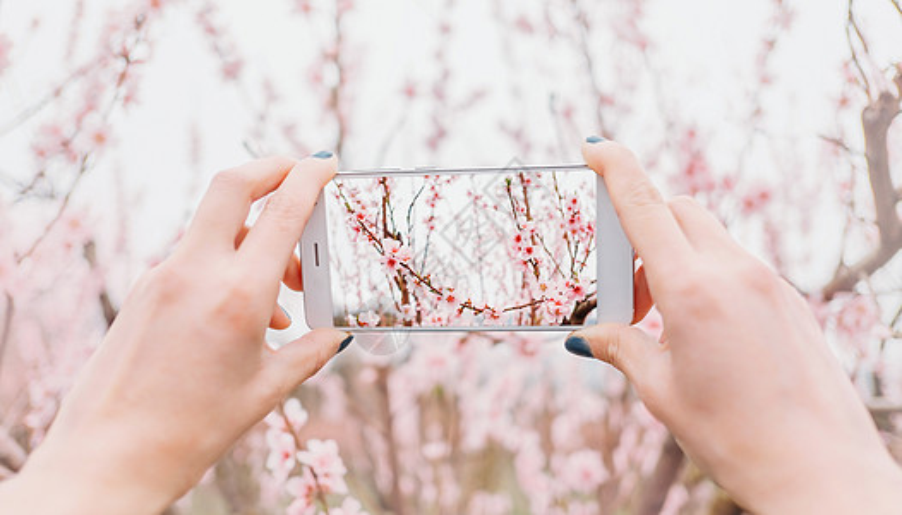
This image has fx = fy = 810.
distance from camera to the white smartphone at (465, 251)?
35.0 cm
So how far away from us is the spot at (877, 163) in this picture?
42.2 cm
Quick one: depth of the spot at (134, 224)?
48.4 cm
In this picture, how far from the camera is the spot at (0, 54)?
49.0 cm
